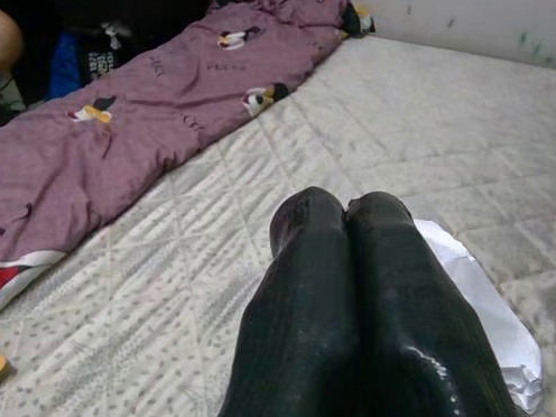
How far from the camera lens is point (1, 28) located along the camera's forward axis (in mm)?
1060

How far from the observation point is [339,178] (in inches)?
29.58

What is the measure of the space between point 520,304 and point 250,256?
1.140 feet

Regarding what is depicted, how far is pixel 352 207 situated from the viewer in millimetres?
97

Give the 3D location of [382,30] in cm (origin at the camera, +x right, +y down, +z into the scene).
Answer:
(29.5, -50.0, 124.8)

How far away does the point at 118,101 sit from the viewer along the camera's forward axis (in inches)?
37.05

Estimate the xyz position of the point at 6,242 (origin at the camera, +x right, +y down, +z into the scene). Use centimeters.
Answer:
(-36.0, 4.5, 62.8)

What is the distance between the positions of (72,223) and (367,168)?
461 mm

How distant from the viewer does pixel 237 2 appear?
4.322 ft

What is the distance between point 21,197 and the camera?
71.7 cm

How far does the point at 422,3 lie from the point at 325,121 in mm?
534

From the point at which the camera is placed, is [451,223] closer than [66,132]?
Yes

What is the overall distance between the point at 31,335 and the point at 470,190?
638 mm

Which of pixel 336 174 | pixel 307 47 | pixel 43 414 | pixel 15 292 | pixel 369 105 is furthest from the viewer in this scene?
pixel 307 47

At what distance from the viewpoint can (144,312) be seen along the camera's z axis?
566mm

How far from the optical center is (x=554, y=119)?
86.8 cm

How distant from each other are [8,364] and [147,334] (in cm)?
14.1

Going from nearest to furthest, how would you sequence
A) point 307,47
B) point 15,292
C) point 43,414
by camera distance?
point 43,414 < point 15,292 < point 307,47

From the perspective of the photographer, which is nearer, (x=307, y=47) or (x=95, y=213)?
(x=95, y=213)

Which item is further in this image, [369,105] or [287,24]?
[287,24]

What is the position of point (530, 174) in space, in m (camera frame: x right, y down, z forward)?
(0.423, -0.057, 0.737)

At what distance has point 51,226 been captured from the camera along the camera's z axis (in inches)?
25.72

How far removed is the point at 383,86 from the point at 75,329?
0.772 metres
